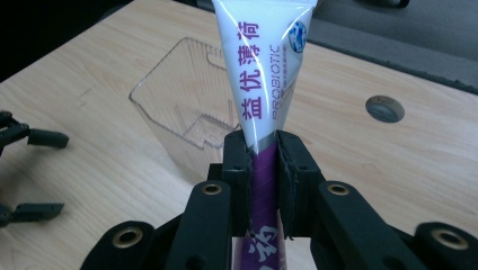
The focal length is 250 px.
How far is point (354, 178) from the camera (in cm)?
28.0
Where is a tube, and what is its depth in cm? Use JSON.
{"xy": [262, 62], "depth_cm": 9.1}
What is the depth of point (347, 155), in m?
0.297
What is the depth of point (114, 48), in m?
0.445
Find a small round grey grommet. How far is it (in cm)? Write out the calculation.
Location: (384, 107)
Edges: (365, 109), (403, 109)
Size in pixels = 403 − 365 = 38 px
Actual size ≈ 5.0 cm
Distance = focal length × actual size / size in pixels = 250 × 5.0 / 38 = 32.9 cm
